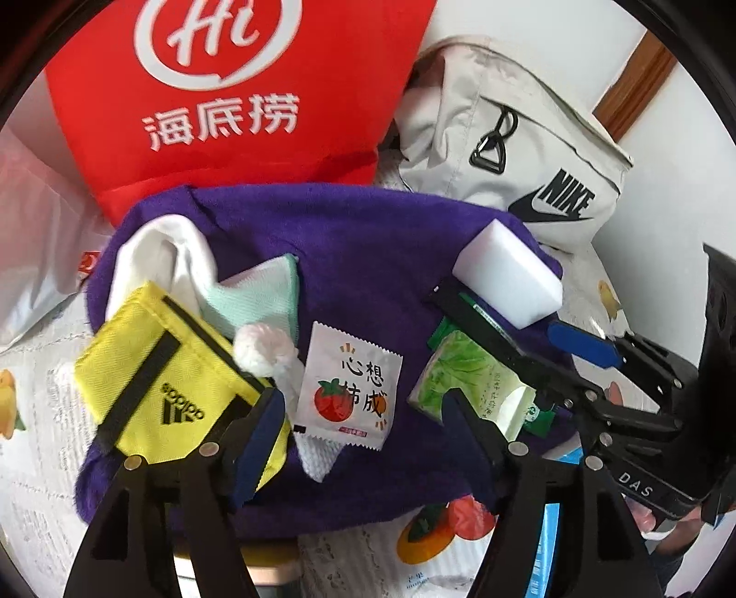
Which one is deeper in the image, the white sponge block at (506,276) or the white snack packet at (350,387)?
The white sponge block
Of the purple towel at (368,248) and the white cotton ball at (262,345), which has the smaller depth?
The white cotton ball
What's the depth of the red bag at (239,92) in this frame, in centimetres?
10.5 cm
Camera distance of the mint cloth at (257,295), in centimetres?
14.2 cm
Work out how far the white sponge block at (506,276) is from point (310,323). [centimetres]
14.0 cm
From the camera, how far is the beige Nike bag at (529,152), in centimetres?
18.4 cm
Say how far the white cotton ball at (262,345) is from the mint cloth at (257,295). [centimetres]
3.2 cm
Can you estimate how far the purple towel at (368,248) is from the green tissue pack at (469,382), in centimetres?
12.0 cm
